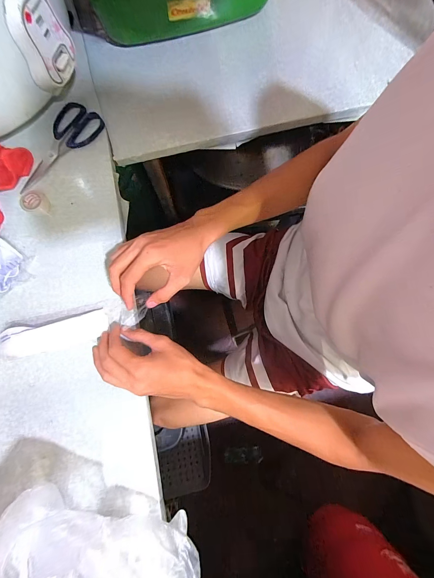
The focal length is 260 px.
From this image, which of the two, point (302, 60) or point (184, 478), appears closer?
point (302, 60)

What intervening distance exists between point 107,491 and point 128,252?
13.03 inches

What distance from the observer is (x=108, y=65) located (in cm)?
48.3

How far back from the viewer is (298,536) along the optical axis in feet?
2.76

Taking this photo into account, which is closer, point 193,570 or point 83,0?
point 193,570

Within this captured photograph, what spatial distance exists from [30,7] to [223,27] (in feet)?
1.06

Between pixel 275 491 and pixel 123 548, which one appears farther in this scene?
pixel 275 491

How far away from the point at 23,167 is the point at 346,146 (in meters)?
0.49

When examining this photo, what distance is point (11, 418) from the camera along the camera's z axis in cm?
36.2

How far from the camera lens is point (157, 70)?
1.617 feet

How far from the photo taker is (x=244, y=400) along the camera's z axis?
34.9cm

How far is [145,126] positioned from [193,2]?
0.21 meters

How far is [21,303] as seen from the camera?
1.295 ft

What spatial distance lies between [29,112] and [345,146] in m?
0.47

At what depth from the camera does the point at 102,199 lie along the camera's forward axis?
43.3 cm

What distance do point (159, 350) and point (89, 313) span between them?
0.13m

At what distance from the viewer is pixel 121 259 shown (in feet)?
1.13

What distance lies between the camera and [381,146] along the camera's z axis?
250mm

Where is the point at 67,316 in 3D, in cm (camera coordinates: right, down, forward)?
(-22.9, 4.3, 39.2)

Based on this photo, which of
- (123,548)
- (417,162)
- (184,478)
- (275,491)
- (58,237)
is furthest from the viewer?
(275,491)

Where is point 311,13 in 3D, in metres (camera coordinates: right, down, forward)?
(0.182, -0.530, 0.490)

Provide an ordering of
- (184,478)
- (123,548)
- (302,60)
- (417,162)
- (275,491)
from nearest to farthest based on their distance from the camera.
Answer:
1. (417,162)
2. (123,548)
3. (302,60)
4. (184,478)
5. (275,491)

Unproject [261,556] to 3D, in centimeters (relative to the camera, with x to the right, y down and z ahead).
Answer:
(14.1, 84.1, 80.3)
